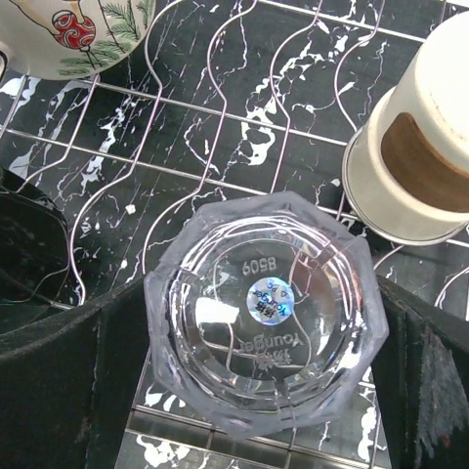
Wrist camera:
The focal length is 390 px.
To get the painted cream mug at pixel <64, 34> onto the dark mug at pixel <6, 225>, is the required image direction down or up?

down

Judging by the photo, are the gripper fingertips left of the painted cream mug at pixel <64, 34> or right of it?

right

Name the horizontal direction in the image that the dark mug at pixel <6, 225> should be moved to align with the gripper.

right

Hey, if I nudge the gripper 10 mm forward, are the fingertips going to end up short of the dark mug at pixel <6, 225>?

yes

